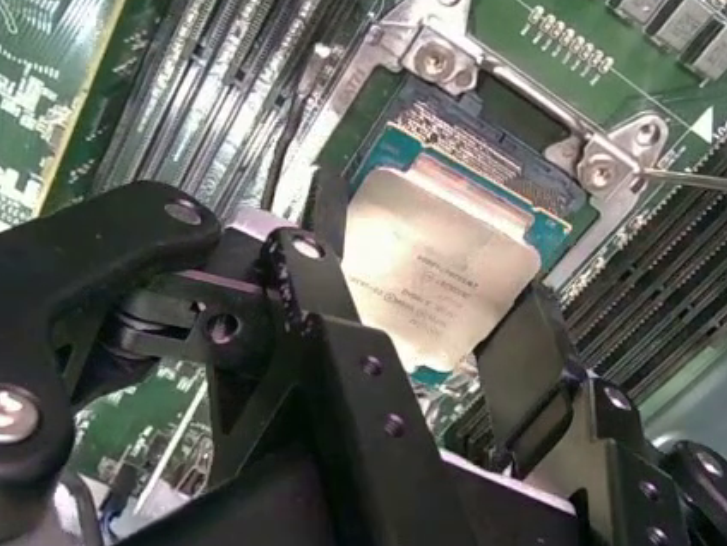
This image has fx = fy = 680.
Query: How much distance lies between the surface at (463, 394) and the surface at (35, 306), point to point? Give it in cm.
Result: I'd say 14.4 cm.
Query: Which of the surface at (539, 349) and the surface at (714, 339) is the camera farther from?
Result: The surface at (714, 339) sits farther back.
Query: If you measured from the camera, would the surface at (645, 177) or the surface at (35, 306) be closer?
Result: The surface at (35, 306) is closest.
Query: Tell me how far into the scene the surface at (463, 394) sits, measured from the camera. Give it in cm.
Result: It's about 19.8 cm away.
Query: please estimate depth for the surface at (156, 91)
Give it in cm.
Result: Roughly 15.9 cm from the viewpoint.
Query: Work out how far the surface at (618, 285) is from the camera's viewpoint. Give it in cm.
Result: 17.6 cm, roughly.
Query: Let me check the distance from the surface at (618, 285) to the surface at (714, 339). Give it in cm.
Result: Somewhere around 3.4 cm.
